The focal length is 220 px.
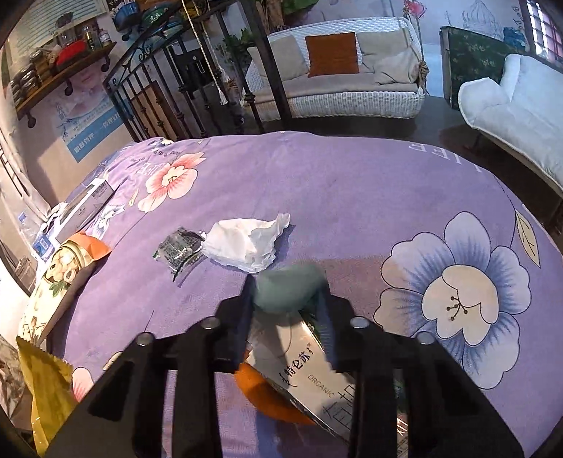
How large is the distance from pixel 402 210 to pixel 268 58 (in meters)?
0.637

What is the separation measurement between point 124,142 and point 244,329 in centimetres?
173.9

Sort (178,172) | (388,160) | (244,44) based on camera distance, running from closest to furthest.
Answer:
(388,160) < (178,172) < (244,44)

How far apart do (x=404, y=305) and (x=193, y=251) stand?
20.0 centimetres

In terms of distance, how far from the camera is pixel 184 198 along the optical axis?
307 millimetres

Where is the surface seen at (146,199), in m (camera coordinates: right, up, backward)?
(-0.250, 0.053, -0.358)

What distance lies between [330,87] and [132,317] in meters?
1.274

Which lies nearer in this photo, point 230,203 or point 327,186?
point 327,186

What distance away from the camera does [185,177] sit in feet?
1.133

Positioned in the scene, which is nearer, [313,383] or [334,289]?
[313,383]

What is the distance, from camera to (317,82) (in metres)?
1.144

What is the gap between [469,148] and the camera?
863mm

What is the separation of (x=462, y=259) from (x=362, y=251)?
85 millimetres

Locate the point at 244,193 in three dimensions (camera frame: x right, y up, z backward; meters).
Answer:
(-0.045, 0.042, -0.263)

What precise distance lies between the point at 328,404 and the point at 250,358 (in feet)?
0.166

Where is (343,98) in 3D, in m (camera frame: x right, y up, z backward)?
(0.308, 0.651, -0.955)

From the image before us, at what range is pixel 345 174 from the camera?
0.221m

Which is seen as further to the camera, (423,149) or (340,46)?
(340,46)

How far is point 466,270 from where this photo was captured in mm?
124

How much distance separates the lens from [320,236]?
0.633 ft

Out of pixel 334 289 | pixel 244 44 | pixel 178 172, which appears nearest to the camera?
pixel 334 289

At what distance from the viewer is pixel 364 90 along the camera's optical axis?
89.4cm

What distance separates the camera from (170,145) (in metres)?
0.534
